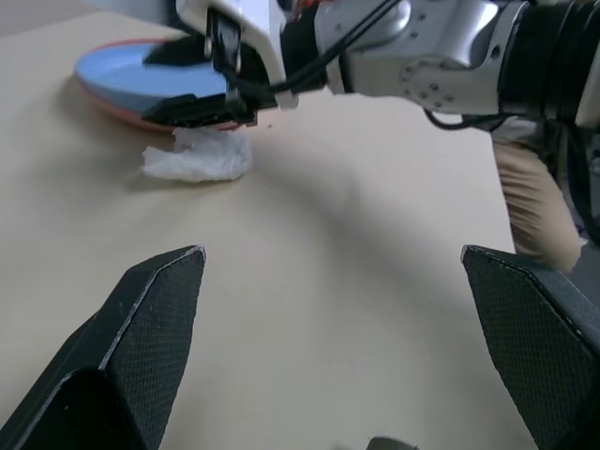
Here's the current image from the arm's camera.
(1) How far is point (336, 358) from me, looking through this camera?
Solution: 21.2 centimeters
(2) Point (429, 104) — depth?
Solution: 24.8 centimeters
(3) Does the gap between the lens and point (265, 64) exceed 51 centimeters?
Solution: no
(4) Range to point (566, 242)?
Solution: 83.5 centimeters
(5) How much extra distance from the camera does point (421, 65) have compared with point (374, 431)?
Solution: 4.0 centimeters
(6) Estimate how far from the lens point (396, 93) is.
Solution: 25.3 centimeters
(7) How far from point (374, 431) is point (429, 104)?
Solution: 20.3 centimeters
